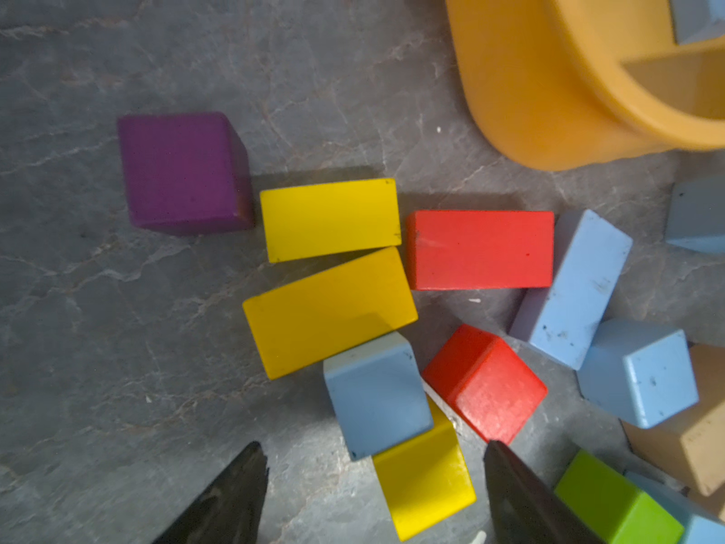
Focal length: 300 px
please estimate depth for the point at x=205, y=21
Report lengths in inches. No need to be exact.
5 in

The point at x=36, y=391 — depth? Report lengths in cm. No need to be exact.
11 cm

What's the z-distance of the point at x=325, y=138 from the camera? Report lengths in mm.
124 mm

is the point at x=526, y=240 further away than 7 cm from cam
yes

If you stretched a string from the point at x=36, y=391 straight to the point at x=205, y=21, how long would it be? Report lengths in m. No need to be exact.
0.14 m

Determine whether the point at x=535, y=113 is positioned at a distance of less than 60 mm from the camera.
no

